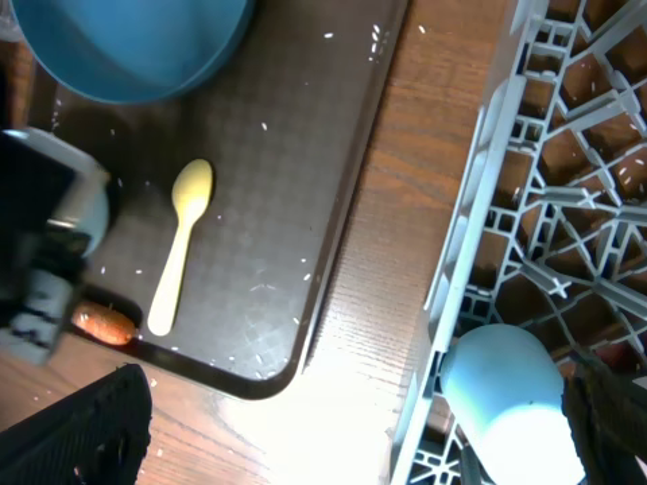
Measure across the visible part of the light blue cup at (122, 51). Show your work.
Real span ~ 15.5 cm
Edges: (34, 51), (232, 51)
Apparent span = 232 - 34 = 198 px
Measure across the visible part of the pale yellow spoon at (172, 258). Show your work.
Real span ~ 16.1 cm
Edges: (151, 332), (200, 161)
Apparent span = sqrt((200 - 151)**2 + (332 - 161)**2) = 178 px
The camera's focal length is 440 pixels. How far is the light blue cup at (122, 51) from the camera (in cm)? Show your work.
Distance = focal length * real span / apparent span = 440 * 15.5 / 198 = 34.4 cm
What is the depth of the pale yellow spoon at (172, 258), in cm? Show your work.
Distance = focal length * real span / apparent span = 440 * 16.1 / 178 = 39.8 cm
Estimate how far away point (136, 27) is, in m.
0.364
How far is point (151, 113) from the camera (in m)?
0.373
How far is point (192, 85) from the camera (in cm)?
33.0
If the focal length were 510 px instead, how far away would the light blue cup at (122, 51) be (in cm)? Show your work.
Distance = focal length * real span / apparent span = 510 * 15.5 / 198 = 39.9 cm
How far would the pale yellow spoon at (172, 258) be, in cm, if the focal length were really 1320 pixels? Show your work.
Distance = focal length * real span / apparent span = 1320 * 16.1 / 178 = 119.4 cm
